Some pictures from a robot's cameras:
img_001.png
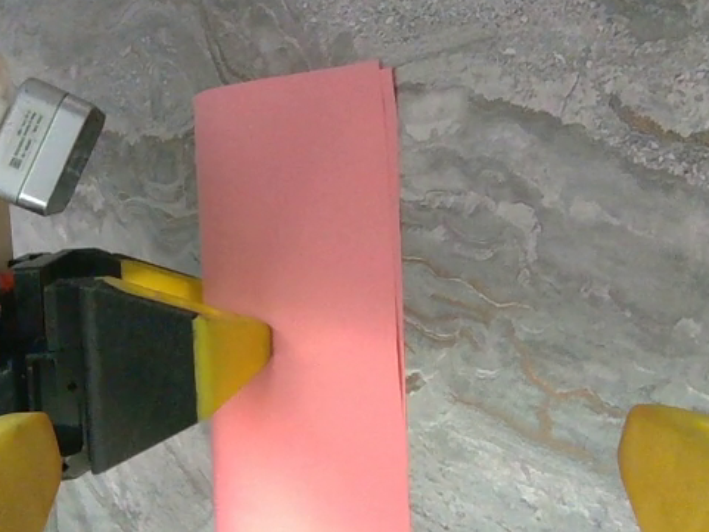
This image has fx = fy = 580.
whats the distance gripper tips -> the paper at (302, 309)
approximately 123 millimeters

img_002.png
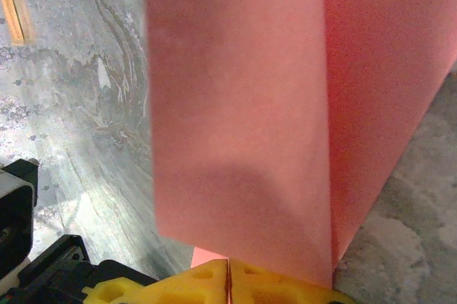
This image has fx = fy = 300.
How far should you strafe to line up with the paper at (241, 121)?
3 millimeters right

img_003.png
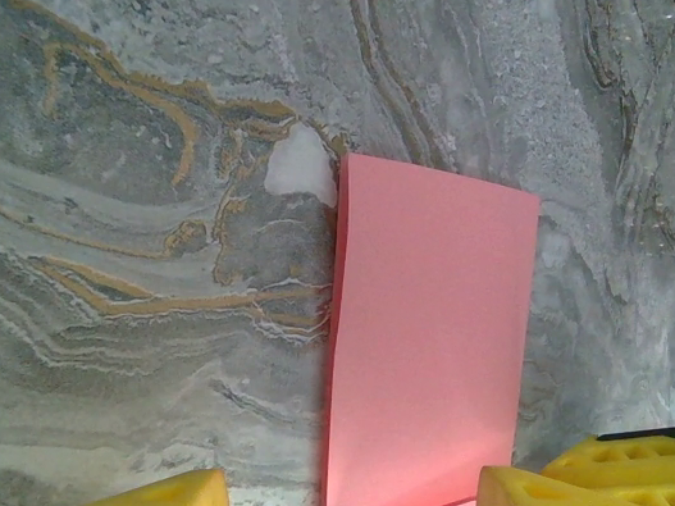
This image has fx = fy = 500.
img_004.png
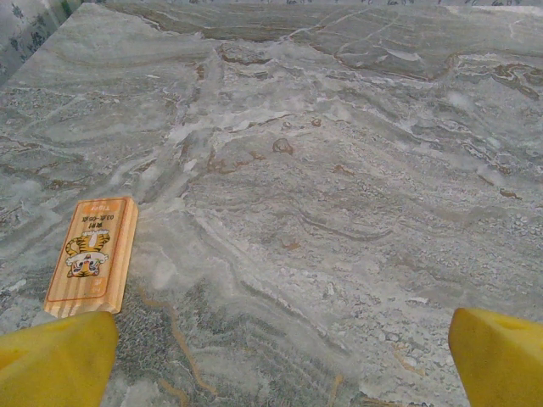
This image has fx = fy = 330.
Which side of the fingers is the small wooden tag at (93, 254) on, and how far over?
90 millimeters left

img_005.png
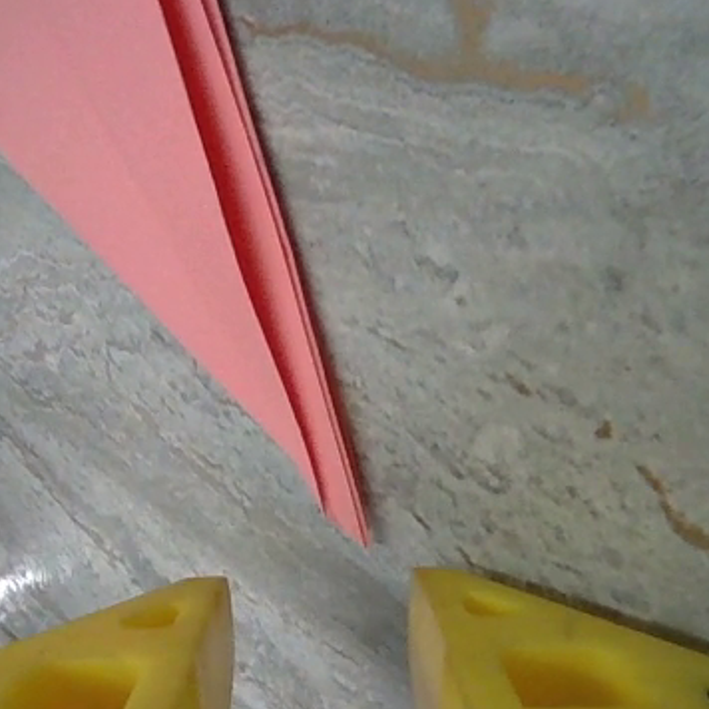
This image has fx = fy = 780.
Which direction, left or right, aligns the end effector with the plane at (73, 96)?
left

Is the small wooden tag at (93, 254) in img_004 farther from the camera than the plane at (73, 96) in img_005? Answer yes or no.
yes

